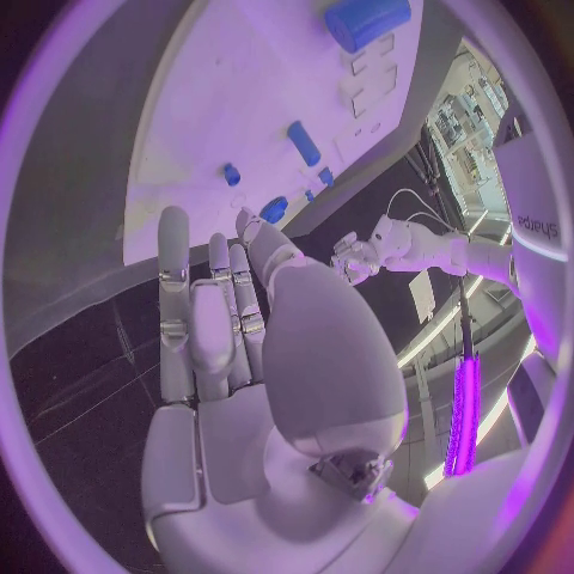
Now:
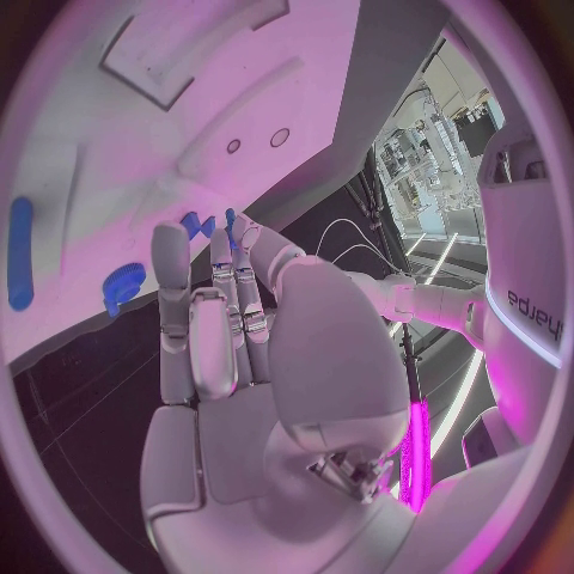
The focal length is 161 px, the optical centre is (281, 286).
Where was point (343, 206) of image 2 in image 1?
[405, 177]
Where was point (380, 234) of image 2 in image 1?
[438, 200]
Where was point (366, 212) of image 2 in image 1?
[425, 179]
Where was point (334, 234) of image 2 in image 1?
[399, 203]
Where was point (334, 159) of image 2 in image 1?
[398, 136]
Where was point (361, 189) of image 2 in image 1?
[419, 158]
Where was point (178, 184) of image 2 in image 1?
[330, 148]
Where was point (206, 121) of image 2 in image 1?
[352, 120]
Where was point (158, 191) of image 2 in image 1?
[322, 150]
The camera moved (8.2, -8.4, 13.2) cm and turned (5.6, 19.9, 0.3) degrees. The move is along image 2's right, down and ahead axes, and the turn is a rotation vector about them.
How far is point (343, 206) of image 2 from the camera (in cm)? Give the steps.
In image 1: (405, 177)
Lens distortion: too large to triangulate
Estimated depth: about 62.0 cm
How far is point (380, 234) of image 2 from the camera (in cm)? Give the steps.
In image 1: (438, 200)
Lens distortion: too large to triangulate
Estimated depth: about 60.0 cm
